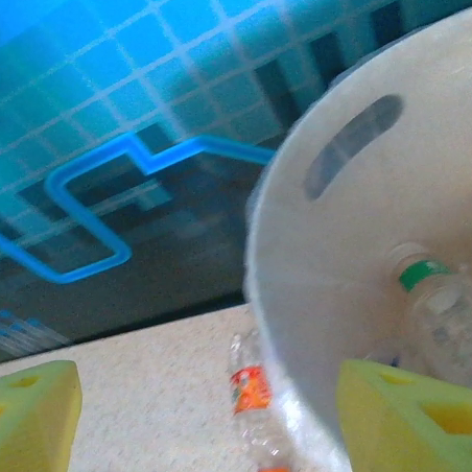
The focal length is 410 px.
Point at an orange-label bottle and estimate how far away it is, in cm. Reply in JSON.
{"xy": [252, 392], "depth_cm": 41.7}
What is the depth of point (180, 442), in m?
0.485
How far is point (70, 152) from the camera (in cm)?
37.0
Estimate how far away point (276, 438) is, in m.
0.409
